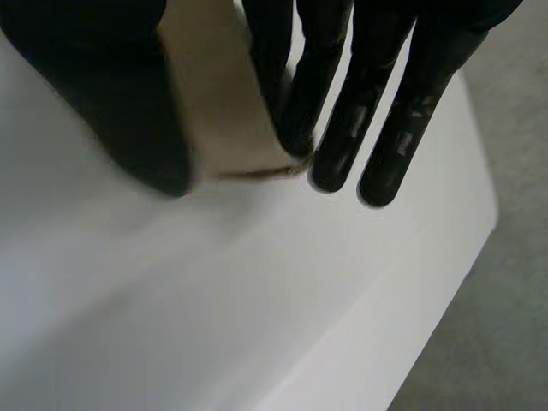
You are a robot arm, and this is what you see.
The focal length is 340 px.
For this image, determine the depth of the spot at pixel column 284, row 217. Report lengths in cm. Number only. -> 30.1
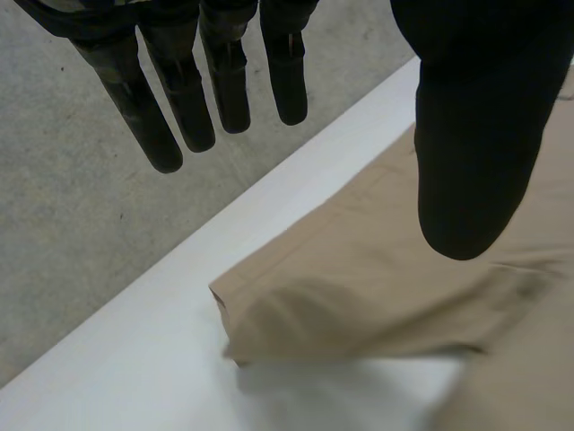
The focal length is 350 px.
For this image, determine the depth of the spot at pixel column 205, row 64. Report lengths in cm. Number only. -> 60.4
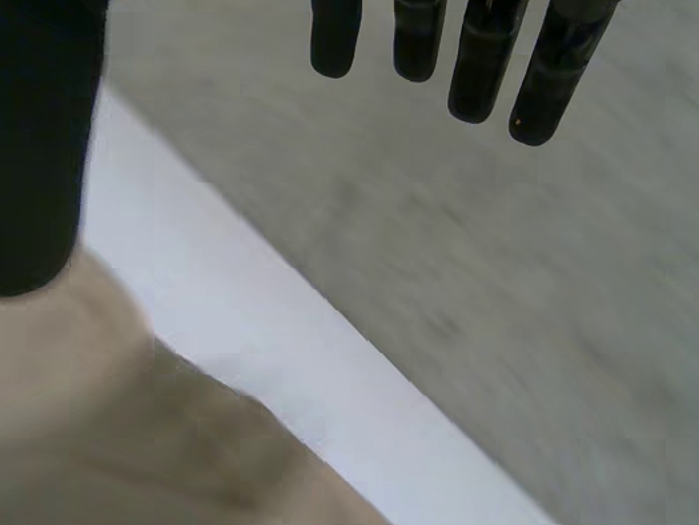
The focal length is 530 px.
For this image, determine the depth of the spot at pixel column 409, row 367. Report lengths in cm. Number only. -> 58.7
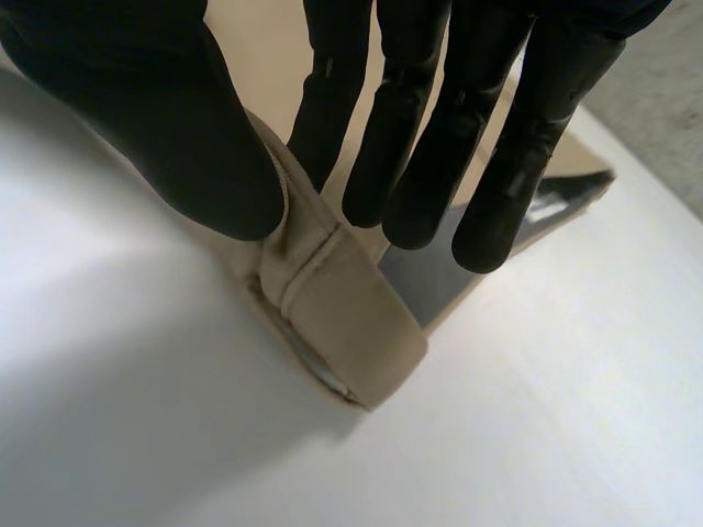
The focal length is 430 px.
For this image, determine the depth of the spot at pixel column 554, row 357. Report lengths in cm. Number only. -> 23.9
